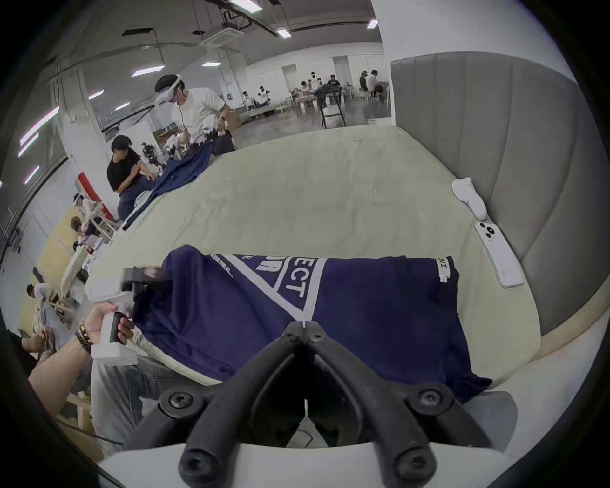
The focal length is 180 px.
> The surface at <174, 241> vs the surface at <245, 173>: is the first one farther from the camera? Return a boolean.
false
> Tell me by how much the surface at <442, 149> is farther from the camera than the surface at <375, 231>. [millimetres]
96 millimetres
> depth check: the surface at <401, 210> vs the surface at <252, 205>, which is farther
the surface at <252, 205>
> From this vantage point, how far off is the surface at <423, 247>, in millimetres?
279 millimetres
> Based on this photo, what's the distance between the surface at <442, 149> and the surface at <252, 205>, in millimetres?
629 millimetres
